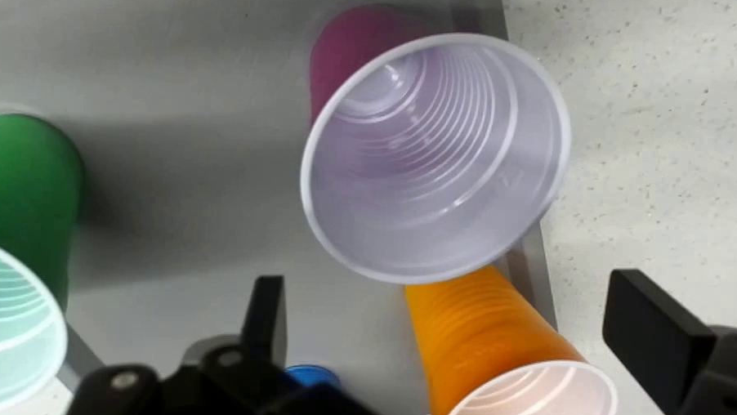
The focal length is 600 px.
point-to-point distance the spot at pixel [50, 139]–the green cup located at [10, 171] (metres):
0.049
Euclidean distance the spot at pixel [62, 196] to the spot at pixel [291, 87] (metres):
0.119
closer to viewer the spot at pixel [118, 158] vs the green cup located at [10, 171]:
green cup located at [10, 171]
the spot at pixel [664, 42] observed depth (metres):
0.330
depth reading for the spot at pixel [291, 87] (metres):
0.299
